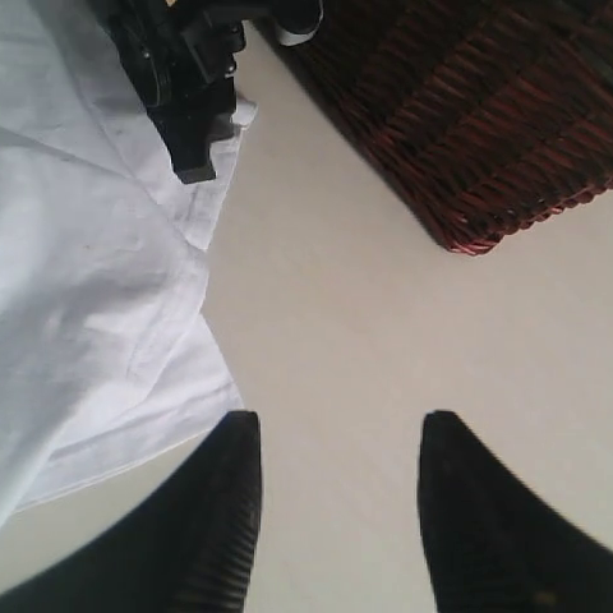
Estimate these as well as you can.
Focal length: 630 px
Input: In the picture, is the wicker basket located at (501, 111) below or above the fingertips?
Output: above
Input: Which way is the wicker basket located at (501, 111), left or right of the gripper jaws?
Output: right
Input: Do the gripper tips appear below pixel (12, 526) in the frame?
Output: no
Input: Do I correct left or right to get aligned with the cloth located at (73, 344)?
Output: left
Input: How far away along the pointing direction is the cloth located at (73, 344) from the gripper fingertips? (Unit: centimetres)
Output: 22.3
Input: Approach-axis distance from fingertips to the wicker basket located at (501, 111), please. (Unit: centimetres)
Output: 29.7
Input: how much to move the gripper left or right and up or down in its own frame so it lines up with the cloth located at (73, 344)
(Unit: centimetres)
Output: 14.7 left, 8.6 down
